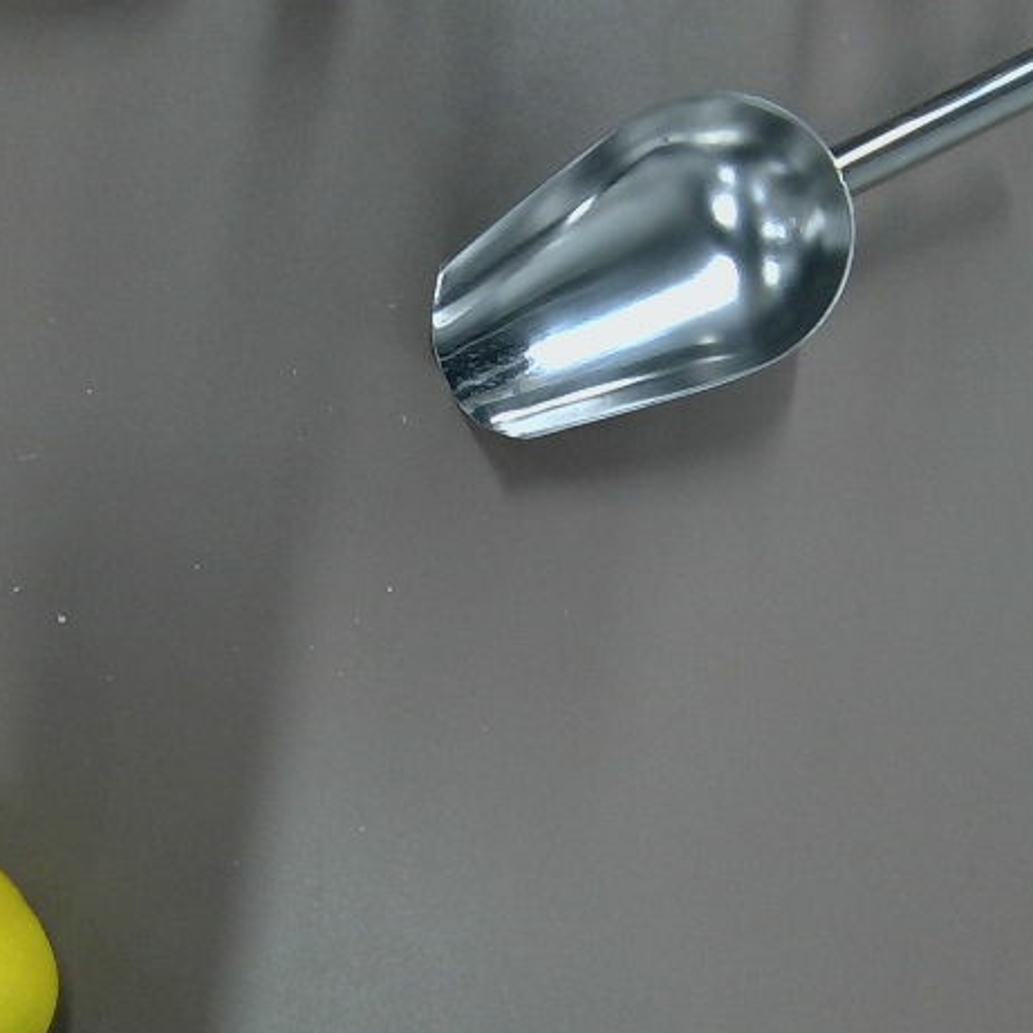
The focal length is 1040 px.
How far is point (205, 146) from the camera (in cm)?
38.5
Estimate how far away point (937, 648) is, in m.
0.385
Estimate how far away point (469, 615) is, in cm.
37.9
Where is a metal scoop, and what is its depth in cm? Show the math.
Position in the image: (648, 263)
Endpoints: (722, 94), (815, 327)
Size in pixels = √((815 − 722)² + (327 − 94)²) = 251 px
Actual size ≈ 8.6 cm
Distance = focal length × actual size ÷ size in pixels = 1040 × 8.6 ÷ 251 = 35.6 cm
